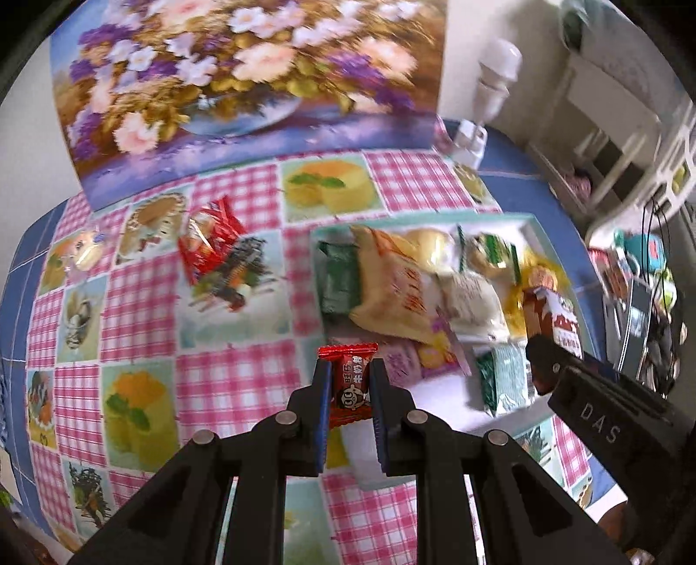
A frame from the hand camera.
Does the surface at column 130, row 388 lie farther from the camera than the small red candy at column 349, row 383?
Yes.
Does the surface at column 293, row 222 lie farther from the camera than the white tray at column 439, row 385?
Yes.
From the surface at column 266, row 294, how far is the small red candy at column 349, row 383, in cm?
Approx. 16.5 centimetres.
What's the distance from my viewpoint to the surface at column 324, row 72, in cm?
Approx. 24.9 centimetres.
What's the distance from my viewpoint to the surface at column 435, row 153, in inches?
Approx. 14.2 inches.
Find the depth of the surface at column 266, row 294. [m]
Approx. 0.251 metres.
